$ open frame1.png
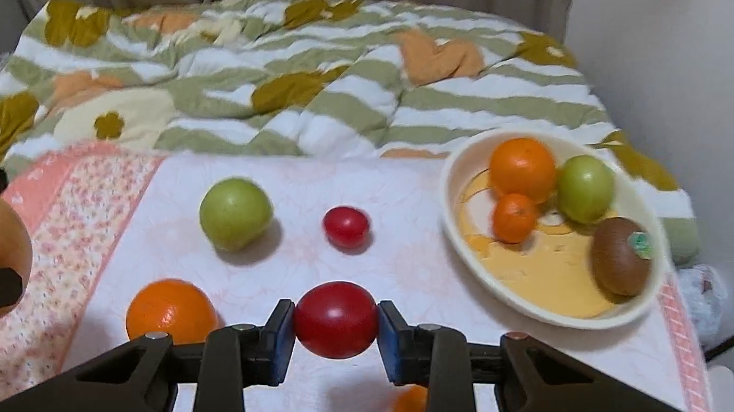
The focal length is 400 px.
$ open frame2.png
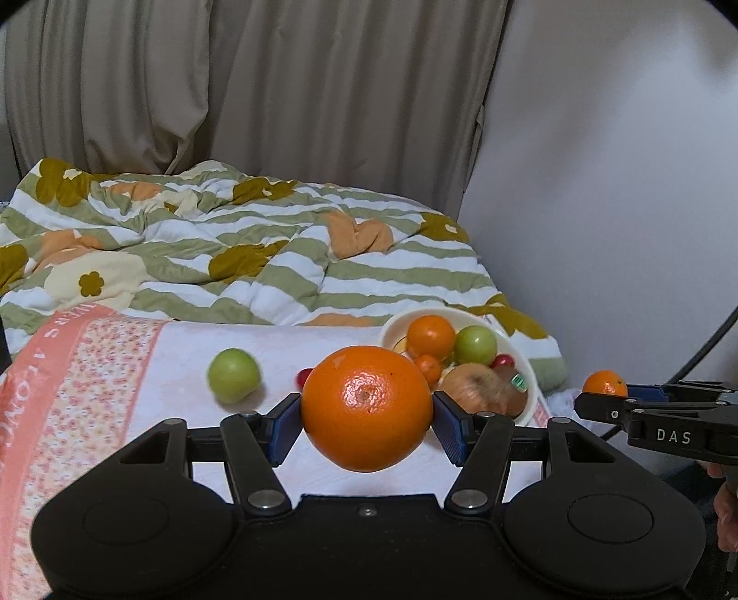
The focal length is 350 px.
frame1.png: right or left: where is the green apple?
right
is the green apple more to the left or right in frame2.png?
left
